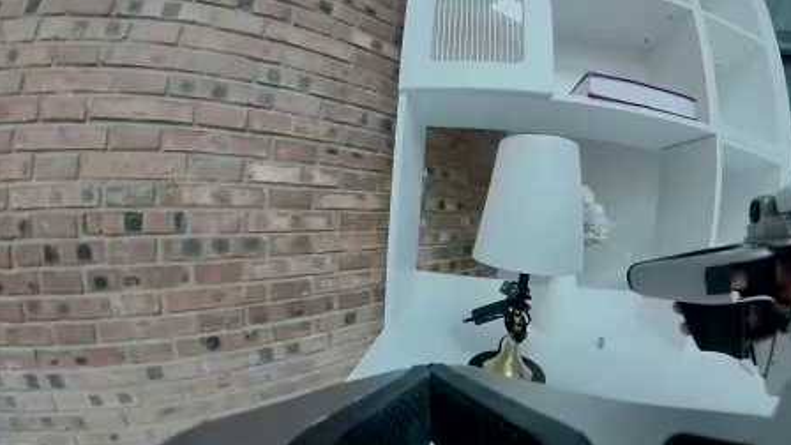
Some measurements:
[request] How far does the camera sit from the white shade near (530, 232) (centimetres)? Format: JSON
[reply] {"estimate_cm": 30.5}
[request] How far does the white shade near (530, 232) sit from the book near (601, 87) (centimetres)? Format: JSON
[reply] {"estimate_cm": 36.6}
[request] Tell me how wide the white shade near (530, 232) is. Give it in centimetres. Format: JSON
[reply] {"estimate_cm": 12.2}
